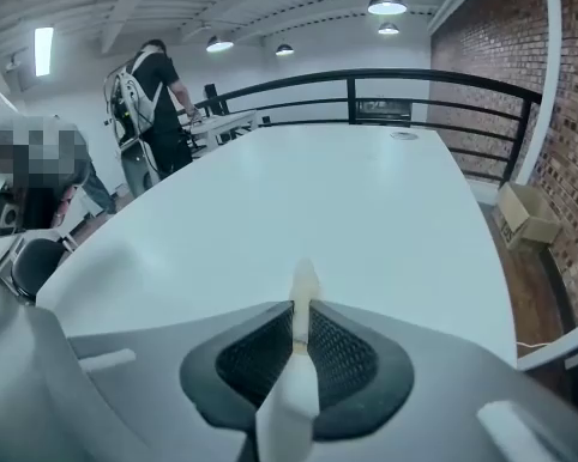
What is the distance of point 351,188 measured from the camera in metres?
0.221

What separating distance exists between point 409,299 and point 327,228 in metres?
0.099

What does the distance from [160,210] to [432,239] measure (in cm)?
38.3

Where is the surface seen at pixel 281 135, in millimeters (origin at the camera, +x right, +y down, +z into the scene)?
(-25, -266, 464)

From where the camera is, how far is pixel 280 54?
3.565m

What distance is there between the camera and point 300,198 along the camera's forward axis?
228 millimetres

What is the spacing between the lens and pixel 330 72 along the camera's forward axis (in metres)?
1.010

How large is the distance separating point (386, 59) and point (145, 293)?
19.170 ft

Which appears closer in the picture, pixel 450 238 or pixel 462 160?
pixel 450 238

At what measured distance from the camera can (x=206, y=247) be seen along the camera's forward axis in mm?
193

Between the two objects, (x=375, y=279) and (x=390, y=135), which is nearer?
(x=375, y=279)

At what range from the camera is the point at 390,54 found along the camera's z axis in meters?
2.858

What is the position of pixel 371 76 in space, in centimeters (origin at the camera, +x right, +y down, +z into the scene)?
(54.9, -105.9, 89.5)

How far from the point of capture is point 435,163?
0.749ft

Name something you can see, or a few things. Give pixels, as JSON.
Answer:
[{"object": "black railing", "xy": [403, 79]}, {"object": "brown cardboard box", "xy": [528, 212]}, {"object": "backpack", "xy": [151, 105]}]

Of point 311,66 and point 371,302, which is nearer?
point 371,302

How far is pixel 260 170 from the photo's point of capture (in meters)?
0.312

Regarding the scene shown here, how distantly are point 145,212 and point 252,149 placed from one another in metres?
0.277
